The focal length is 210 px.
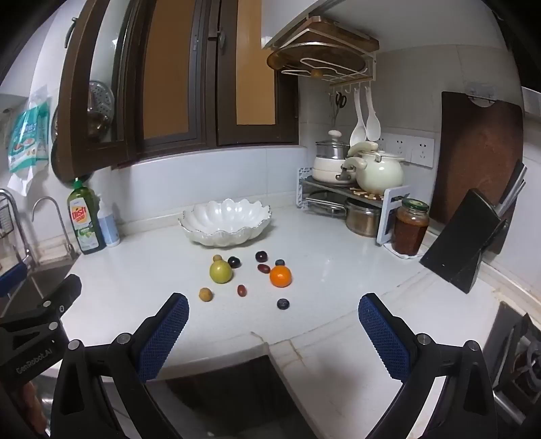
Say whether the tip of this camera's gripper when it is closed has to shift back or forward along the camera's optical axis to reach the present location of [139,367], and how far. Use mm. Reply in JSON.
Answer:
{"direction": "back", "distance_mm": 76}

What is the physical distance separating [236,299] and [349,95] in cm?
73.1

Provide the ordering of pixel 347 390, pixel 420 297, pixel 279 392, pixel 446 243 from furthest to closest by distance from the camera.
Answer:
pixel 446 243, pixel 420 297, pixel 279 392, pixel 347 390

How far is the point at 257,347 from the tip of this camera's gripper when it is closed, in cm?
20.9

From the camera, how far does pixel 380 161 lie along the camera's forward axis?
1.708ft

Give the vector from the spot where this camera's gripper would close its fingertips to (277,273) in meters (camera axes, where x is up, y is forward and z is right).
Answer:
(-0.045, 0.277, 0.006)

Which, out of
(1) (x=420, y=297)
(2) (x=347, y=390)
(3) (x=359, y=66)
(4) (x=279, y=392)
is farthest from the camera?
(3) (x=359, y=66)

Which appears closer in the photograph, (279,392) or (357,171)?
(279,392)

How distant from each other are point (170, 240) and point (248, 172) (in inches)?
14.91

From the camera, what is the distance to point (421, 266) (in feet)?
1.47

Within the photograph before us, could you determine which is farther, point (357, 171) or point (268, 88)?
point (268, 88)

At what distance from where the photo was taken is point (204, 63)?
22.95 inches

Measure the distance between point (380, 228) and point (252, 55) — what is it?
83.5 centimetres

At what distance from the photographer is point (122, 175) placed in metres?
0.57

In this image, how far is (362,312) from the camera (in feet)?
0.33

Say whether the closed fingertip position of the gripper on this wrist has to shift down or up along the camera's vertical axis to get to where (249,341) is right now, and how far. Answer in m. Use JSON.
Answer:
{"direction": "down", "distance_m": 0.132}

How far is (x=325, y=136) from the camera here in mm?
827

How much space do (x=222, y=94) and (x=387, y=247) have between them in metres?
0.79

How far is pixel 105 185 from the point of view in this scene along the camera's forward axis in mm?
553

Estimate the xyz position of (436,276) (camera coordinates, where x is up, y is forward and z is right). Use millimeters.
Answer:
(-112, 404, 413)

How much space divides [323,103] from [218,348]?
91.8 cm

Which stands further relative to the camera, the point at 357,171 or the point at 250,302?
the point at 357,171

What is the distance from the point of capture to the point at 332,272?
456 millimetres

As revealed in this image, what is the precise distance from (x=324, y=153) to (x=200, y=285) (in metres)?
0.58

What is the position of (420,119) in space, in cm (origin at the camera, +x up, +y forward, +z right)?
(35.4, 46.2, 46.1)

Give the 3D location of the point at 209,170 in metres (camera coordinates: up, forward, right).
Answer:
(0.222, 0.705, -0.232)

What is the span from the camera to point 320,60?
1.435ft
